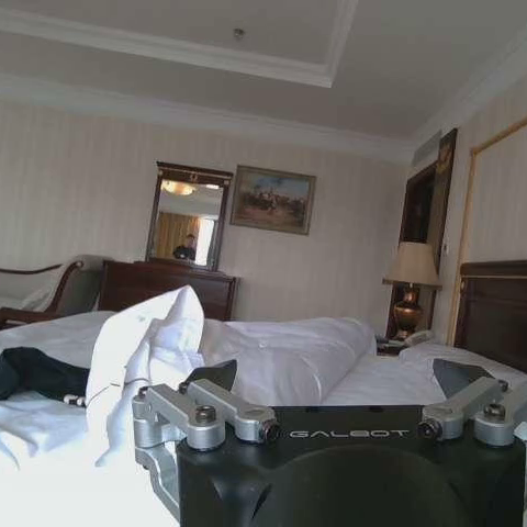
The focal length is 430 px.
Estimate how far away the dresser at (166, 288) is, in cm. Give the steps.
Physical size ≈ 115.4 cm
Opposite edges: (103, 283), (234, 294)
Size in pixels = √((234 − 103)² + (294 − 283)²) = 131 px
Depth = focal length × physical size ÷ size in pixels = 430 × 115.4 ÷ 131 = 378.8 cm
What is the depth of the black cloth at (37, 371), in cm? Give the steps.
Physical size ≈ 9.8 cm
Opposite edges: (37, 392), (38, 351)
Size in pixels = √((38 − 37)² + (392 − 351)²) = 41 px
Depth = focal length × physical size ÷ size in pixels = 430 × 9.8 ÷ 41 = 102.8 cm
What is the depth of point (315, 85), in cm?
347.2
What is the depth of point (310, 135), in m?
4.457
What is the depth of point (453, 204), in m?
3.206
